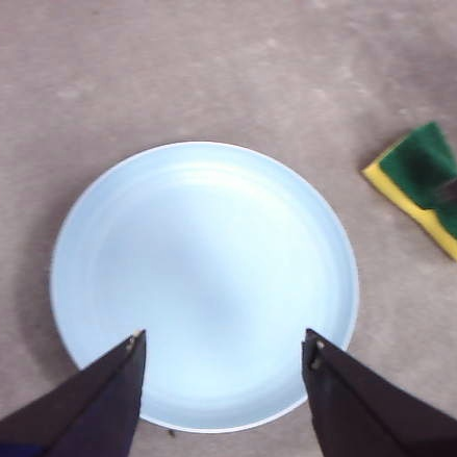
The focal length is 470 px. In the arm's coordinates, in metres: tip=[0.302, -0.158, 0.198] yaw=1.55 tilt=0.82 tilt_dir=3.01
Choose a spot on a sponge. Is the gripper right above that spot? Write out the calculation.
Sponge: pixel (419, 163)
Going straight down, the gripper lands at: (195, 417)
Gap right in the image ≈ 0.162 m
Gap up in the image ≈ 0.178 m
Image right, in the arm's axes = (cos(yaw), sin(yaw)) = (cos(1.55), sin(1.55)) = (0.021, 1.000)
Image up, in the arm's axes = (-sin(yaw), cos(yaw)) = (-1.000, 0.021)
Move = gap right × image right + gap up × image up = 0.162 × (0.021, 1.000) + 0.178 × (-1.000, 0.021) = (-0.175, 0.166) m
Goal = tip + move = (0.302, -0.158) + (-0.175, 0.166) = (0.127, 0.008) m
Distance to move = √((-0.175)² + 0.166²) = 0.241 m
Lined up (within 0.02 m)? 0.241 ≥ 0.02, so no
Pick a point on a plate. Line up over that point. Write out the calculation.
Plate: pixel (201, 245)
Going straight down, the gripper lands at: (195, 417)
Gap right in the image ≈ 0.003 m
Gap up in the image ≈ 0.118 m
Image right, in the arm's axes = (cos(yaw), sin(yaw)) = (cos(1.55), sin(1.55)) = (0.021, 1.000)
Image up, in the arm's axes = (-sin(yaw), cos(yaw)) = (-1.000, 0.021)
Move = gap right × image right + gap up × image up = 0.003 × (0.021, 1.000) + 0.118 × (-1.000, 0.021) = (-0.118, 0.005) m
Goal = tip + move = (0.302, -0.158) + (-0.118, 0.005) = (0.184, -0.153) m
Distance to move = √((-0.118)² + 0.005²) = 0.118 m
Lined up before the move (within 0.02 m)? 0.118 ≥ 0.02, so no
